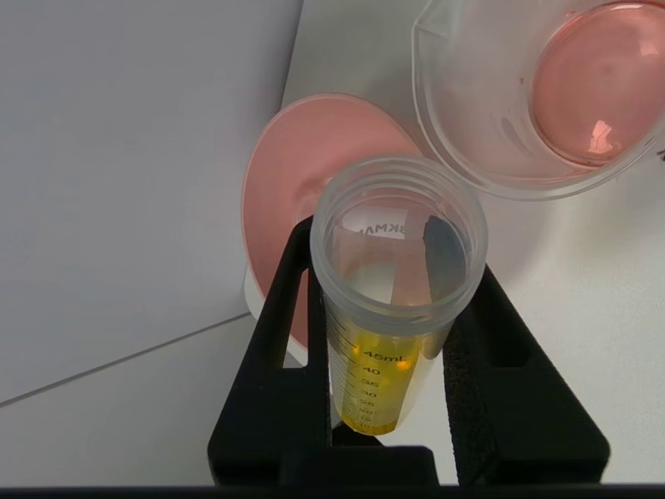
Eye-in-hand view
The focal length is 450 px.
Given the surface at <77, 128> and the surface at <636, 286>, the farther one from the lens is the surface at <77, 128>.
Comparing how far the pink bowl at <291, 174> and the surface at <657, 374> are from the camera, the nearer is the surface at <657, 374>.
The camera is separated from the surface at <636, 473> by 0.231 metres.
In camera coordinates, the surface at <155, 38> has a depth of 0.260 metres.
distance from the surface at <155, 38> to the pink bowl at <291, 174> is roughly 0.111 metres
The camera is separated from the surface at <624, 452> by 0.233 metres.
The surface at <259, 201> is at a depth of 0.291 metres.
